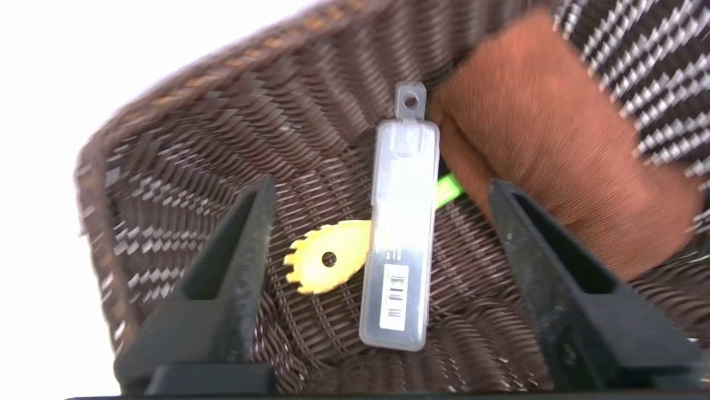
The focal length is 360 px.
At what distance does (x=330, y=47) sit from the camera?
6.76 inches

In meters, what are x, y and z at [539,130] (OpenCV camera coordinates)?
(0.084, -0.032, 0.161)

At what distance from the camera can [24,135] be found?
1.105 feet

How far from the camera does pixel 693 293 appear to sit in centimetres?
15.3

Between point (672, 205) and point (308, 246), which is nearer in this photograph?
point (672, 205)

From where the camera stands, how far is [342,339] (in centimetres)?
22.8

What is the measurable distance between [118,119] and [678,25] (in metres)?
0.261

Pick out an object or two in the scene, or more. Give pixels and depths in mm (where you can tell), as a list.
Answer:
- yellow-headed utensil [327,263]: 230 mm
- clear plastic case [401,222]

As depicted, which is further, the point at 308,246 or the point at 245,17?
the point at 245,17

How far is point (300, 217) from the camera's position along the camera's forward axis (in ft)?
0.817

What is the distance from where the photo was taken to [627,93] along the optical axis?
189 millimetres

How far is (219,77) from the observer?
0.166m

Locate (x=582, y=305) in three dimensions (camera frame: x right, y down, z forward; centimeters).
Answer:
(4.8, 2.2, 7.5)

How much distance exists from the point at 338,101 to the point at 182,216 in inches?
4.42

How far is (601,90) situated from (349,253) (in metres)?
0.156

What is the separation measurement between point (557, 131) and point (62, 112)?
410mm

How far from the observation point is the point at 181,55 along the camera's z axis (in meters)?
0.325

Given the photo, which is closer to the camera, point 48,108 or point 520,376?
point 520,376
